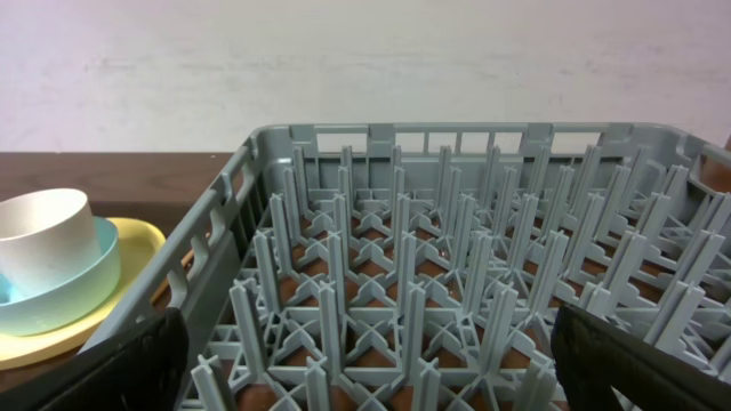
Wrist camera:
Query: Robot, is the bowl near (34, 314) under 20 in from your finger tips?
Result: Yes
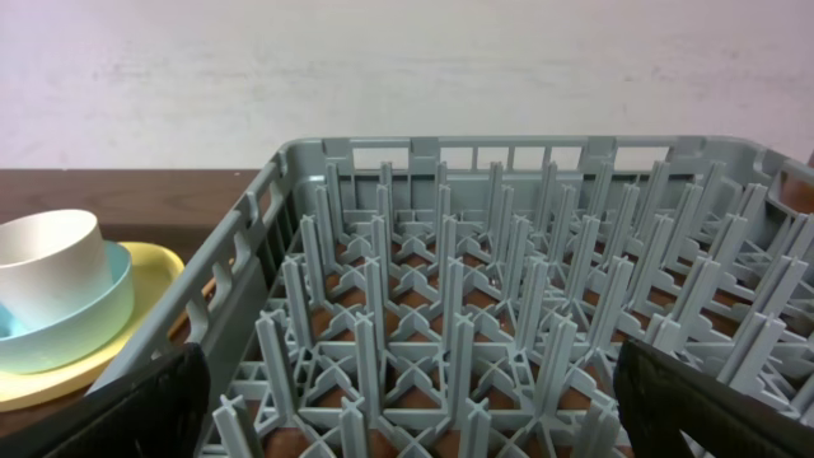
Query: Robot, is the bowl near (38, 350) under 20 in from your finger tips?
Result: Yes
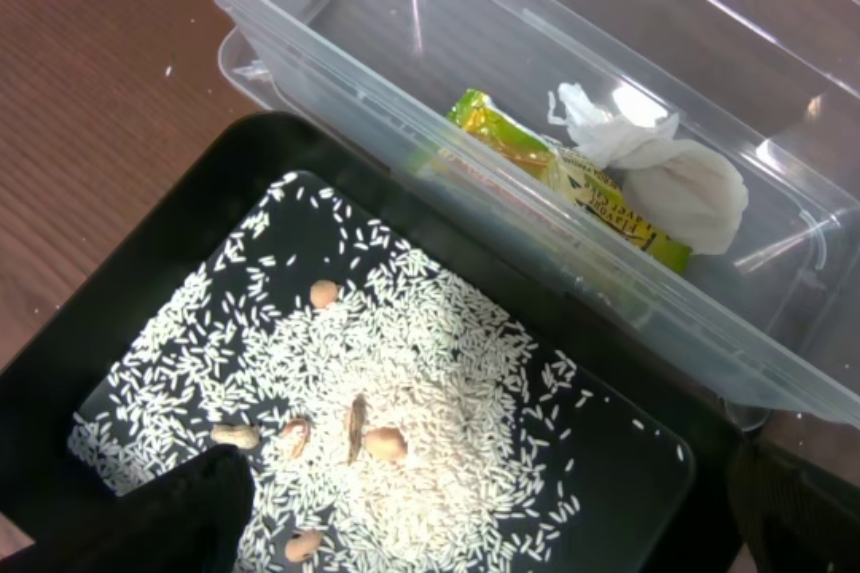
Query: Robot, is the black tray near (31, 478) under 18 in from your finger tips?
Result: Yes
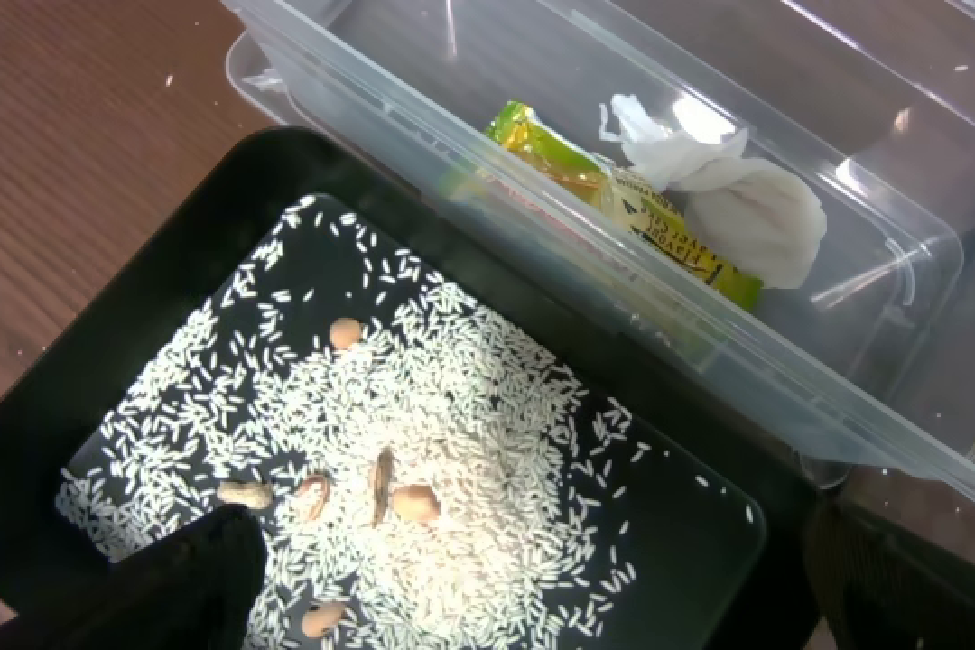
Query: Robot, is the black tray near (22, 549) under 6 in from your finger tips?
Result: No
